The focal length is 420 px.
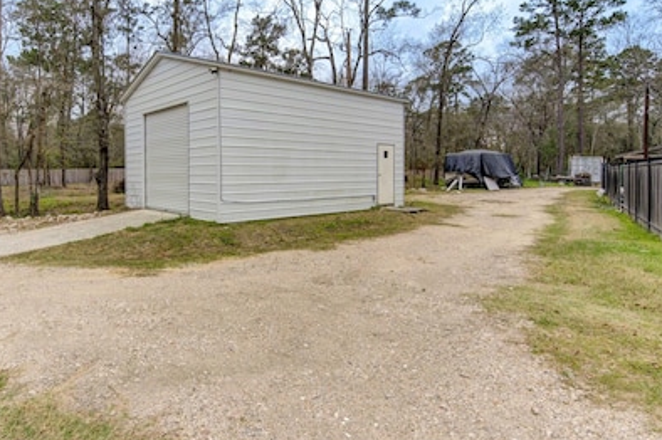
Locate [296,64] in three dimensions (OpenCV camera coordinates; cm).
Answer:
(-204, -889, 2285)

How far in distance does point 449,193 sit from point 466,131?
13060 mm

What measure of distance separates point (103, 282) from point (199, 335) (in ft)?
7.55

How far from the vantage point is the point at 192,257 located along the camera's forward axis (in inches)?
262

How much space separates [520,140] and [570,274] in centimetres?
3473

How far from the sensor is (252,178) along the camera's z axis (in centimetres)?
903

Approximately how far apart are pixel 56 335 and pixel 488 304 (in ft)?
13.5

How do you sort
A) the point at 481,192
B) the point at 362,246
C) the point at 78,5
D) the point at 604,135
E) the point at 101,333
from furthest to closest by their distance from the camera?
the point at 604,135 > the point at 481,192 > the point at 78,5 > the point at 362,246 > the point at 101,333

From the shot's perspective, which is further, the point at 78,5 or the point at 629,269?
the point at 78,5

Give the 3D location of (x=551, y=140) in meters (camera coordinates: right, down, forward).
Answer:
(17.90, -6.88, 36.72)

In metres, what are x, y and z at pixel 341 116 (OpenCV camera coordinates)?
(0.23, -2.77, 10.93)

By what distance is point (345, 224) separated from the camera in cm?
989

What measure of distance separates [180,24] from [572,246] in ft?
54.8

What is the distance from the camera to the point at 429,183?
29.0m

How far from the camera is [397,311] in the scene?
4394 millimetres

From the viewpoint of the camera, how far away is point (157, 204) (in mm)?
10444

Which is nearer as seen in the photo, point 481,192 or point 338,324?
point 338,324

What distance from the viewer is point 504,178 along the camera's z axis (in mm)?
25851

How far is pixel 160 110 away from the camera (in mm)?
9863

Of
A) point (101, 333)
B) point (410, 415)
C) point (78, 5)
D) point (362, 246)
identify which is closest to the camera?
point (410, 415)

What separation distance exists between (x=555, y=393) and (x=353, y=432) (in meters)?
1.37

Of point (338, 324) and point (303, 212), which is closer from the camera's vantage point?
point (338, 324)

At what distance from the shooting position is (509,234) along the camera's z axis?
9.68 meters
